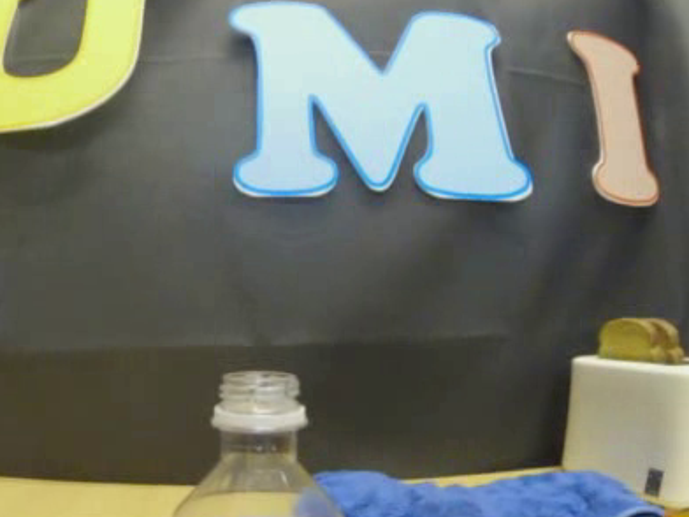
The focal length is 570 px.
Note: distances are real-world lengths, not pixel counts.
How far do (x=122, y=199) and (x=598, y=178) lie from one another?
1.884ft

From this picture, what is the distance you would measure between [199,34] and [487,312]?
516 millimetres

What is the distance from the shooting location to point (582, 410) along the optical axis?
24.15 inches

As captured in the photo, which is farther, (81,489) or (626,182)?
(626,182)

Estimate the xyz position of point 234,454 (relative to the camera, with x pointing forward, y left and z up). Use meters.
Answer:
(0.180, 0.036, -0.077)

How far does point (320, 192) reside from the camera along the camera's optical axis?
2.077 ft

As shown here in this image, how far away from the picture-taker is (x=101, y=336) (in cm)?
56.0

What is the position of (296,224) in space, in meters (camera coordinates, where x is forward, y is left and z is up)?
(0.623, 0.053, 0.044)

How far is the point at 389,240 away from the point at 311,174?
0.393 feet

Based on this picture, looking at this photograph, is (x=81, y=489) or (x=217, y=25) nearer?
(x=81, y=489)

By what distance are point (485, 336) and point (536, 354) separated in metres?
0.07

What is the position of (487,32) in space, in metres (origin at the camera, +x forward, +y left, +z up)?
(0.696, -0.208, 0.349)

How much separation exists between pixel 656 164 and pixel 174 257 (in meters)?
0.64

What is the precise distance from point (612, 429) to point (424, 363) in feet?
0.78

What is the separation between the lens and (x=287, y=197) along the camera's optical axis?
0.63 meters

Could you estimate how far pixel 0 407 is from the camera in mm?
526

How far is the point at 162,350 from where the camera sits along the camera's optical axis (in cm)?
57.1

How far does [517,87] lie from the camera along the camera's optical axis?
0.68 m

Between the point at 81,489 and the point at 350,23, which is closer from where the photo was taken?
the point at 81,489

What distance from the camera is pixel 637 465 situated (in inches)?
20.04

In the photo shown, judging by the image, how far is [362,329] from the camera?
0.62 metres
